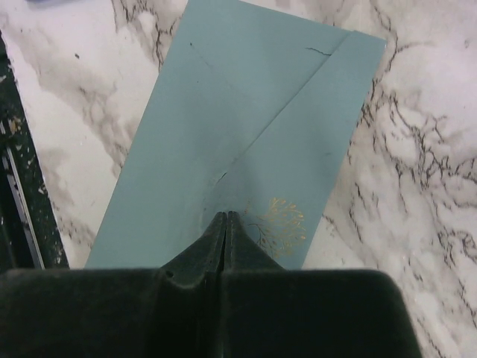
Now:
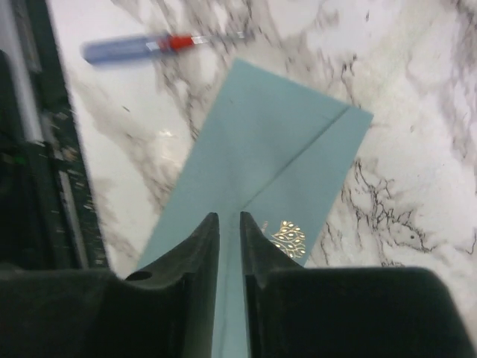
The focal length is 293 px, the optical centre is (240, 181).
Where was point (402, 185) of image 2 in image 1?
[458, 122]
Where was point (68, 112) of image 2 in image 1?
[7, 70]
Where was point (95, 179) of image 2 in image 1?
[41, 151]
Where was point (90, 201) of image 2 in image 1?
[42, 182]
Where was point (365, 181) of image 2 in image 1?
[405, 122]
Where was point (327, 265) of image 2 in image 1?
[361, 241]
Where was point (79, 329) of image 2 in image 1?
on the gripper
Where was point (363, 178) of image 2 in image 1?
[402, 118]
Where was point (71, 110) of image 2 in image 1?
[9, 66]
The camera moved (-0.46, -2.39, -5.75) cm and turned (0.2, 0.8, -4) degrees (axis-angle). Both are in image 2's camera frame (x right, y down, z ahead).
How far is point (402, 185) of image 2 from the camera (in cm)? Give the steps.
Same point in image 1: (458, 122)
Lens distortion: small
Without the rotation = (458, 122) rotated by (-0.2, -0.8, 4) degrees = (455, 139)
Shift in x = 455 - 402 = 53 px
Pixels from centre = 455 - 240 = 215 px
Depth = (focal length * move right - pixels from centre * move ahead) / shift = (293 * (-0.46) - 215 * (-5.75)) / 53 = (-134.78 - (-1236.25)) / 53 = 1101.47 / 53 = 20.8 cm
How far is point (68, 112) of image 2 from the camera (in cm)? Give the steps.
Same point in image 1: (7, 70)
Lens distortion: small
Without the rotation = (7, 70) rotated by (-0.2, -0.8, 4) degrees = (9, 54)
Shift in x = 9 - 68 = -59 px
Pixels from centre = 9 - 240 = -231 px
Depth = (focal length * move right - pixels from centre * move ahead) / shift = (293 * (-0.46) - (-231) * (-5.75)) / (-59) = (-134.78 - 1328.25) / (-59) = -1463.03 / (-59) = 24.8 cm
